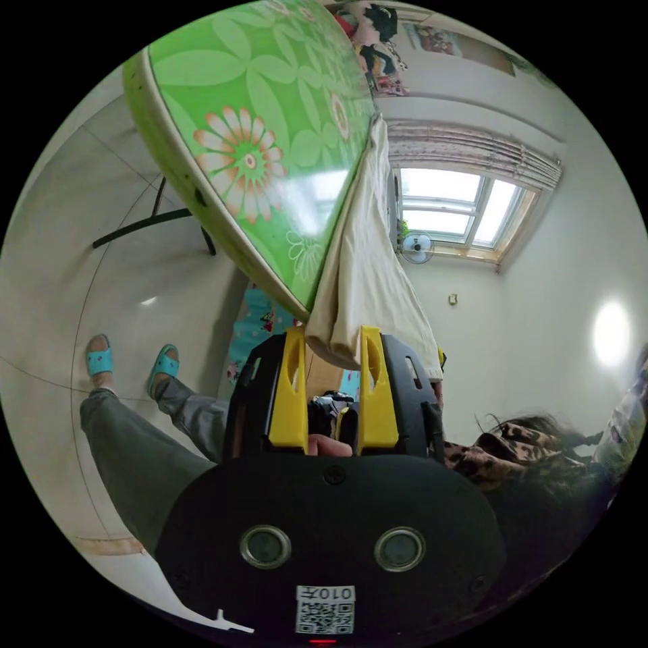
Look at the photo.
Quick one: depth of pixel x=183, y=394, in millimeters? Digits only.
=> 579
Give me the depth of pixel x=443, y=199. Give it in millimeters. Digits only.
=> 2193
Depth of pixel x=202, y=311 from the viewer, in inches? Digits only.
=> 36.1
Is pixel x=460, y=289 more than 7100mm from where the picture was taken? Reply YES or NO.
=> NO
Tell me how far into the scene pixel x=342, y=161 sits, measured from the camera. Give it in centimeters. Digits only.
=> 19.1
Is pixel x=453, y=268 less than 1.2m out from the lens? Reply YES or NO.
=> NO
